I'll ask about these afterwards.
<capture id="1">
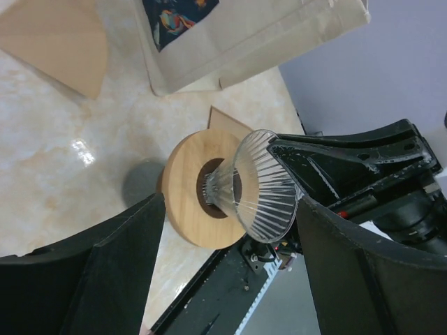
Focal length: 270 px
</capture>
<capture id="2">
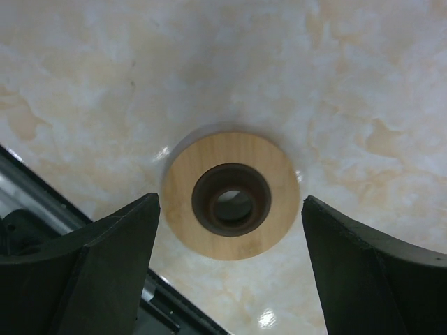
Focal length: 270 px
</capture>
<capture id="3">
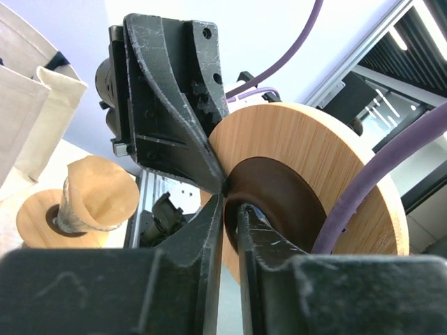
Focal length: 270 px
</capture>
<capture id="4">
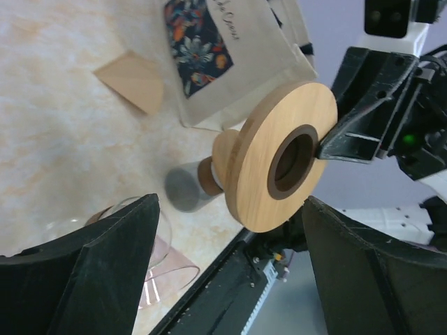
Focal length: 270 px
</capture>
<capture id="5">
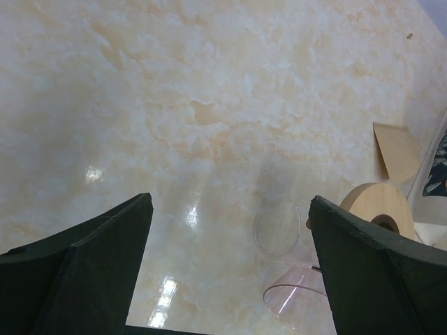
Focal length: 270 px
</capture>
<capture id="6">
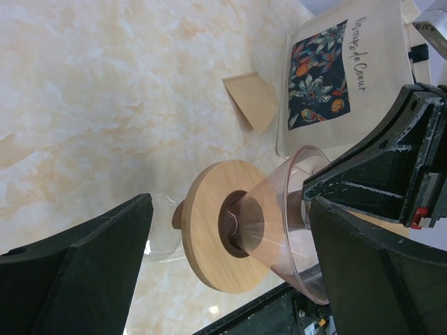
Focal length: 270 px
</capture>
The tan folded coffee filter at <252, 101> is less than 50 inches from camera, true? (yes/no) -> yes
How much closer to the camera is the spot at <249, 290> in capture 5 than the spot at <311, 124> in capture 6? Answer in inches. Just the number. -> 7.8
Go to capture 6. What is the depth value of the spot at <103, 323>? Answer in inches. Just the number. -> 3.7
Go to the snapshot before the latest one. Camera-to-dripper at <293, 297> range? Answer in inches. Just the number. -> 15.3
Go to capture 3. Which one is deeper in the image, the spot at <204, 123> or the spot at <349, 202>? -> spot at <204, 123>
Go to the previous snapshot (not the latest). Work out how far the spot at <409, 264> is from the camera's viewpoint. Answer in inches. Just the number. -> 2.6
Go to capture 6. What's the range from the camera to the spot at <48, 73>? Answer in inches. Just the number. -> 11.1
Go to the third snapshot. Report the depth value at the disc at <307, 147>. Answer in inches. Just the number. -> 4.3
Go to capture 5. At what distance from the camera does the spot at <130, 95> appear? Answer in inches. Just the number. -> 11.1
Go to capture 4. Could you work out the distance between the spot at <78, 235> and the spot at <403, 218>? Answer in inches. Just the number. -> 22.7
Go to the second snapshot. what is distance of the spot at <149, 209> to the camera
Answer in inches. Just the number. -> 5.3
